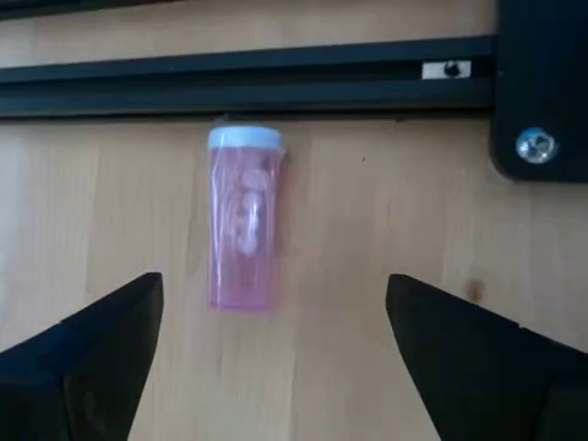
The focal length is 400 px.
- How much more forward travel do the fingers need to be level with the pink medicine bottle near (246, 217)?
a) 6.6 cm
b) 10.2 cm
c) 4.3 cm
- c) 4.3 cm
